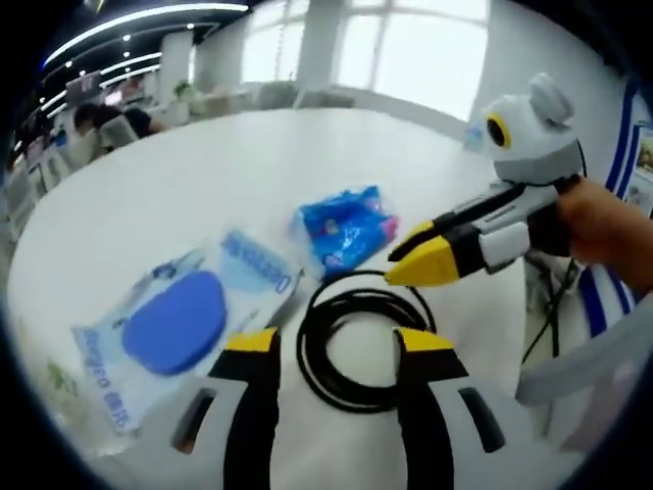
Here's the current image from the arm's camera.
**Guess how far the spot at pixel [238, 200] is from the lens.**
27.3 cm

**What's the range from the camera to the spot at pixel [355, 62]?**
191.3 cm

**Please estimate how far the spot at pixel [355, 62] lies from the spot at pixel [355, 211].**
264.9 cm

